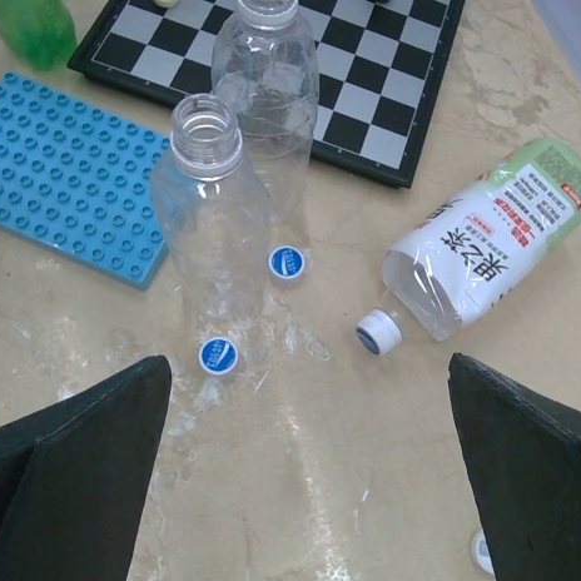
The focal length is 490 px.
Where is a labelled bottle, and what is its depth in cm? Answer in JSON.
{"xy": [491, 238], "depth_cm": 35.7}
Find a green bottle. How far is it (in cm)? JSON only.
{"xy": [34, 28], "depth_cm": 40.0}
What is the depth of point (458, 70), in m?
0.503
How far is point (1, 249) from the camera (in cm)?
38.1
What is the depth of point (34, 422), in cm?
9.4
